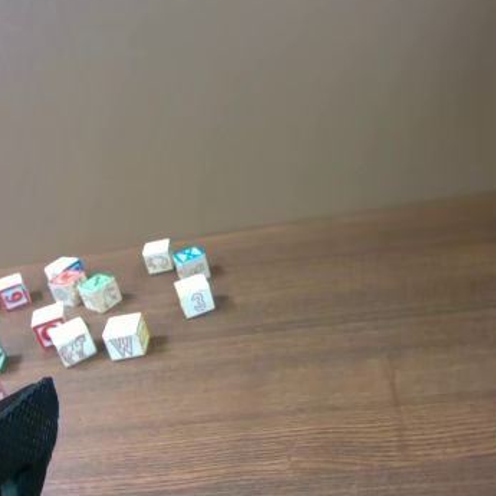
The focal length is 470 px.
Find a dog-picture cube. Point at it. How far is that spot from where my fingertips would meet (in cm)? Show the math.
Where the fingertips would meet: at (280, 407), depth ≈ 9.5 cm
Dog-picture cube: at (71, 335), depth ≈ 42.0 cm
Forward = object depth - fingertip depth = 42.0 - 9.5 = 32.5 cm
Right of the fingertips ≈ -19.0 cm
Down from the fingertips ≈ 5.5 cm
Distance = sqrt(forward^2 + right^2 + down^2) = sqrt(32.5^2 + (-19.0)^2 + 5.5^2) = 38.0 cm
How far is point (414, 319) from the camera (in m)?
0.404
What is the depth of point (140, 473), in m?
0.309
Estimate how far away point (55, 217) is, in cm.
63.1
